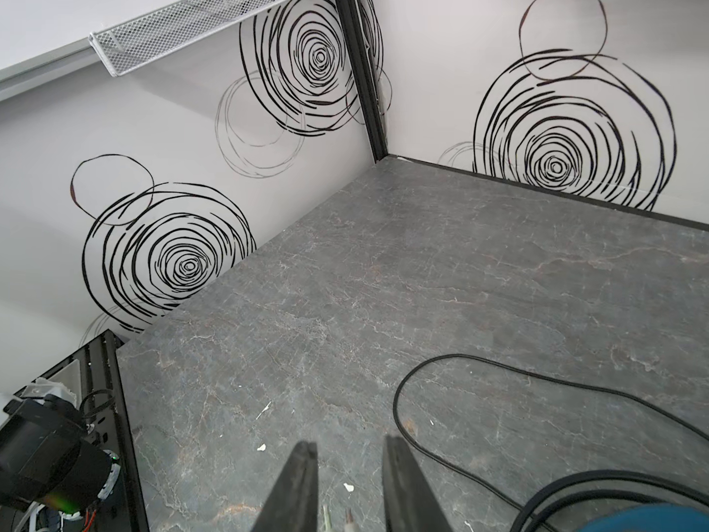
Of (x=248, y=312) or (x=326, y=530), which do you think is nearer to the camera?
(x=326, y=530)

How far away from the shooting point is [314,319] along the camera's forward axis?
0.512 m

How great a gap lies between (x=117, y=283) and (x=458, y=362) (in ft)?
2.046

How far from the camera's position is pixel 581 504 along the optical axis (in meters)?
0.279

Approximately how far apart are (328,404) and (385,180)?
497 mm

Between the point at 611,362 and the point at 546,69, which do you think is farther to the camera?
the point at 546,69

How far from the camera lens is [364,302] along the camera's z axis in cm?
50.8

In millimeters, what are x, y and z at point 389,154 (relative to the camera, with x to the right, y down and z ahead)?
(93, -279, 890)

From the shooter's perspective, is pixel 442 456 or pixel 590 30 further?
pixel 590 30

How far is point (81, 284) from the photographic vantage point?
593 millimetres

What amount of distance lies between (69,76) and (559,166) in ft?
2.614

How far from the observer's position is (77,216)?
55.6 cm

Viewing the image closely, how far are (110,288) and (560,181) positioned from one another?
2.768 feet

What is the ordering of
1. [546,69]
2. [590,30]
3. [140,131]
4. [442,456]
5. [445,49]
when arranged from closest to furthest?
1. [442,456]
2. [590,30]
3. [546,69]
4. [140,131]
5. [445,49]

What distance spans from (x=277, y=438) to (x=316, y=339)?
133 millimetres

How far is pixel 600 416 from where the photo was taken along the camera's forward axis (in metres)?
0.320

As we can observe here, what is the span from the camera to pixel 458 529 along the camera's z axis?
290mm

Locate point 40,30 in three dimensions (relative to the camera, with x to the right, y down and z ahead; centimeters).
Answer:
(-43.9, -30.9, 45.4)

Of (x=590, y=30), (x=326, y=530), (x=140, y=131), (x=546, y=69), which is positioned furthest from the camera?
(x=140, y=131)

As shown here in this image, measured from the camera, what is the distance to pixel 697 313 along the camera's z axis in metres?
0.363

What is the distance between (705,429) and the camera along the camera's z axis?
29.3cm

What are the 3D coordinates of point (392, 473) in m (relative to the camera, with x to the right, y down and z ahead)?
(0.009, 0.045, 0.078)

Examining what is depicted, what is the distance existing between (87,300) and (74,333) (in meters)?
0.064
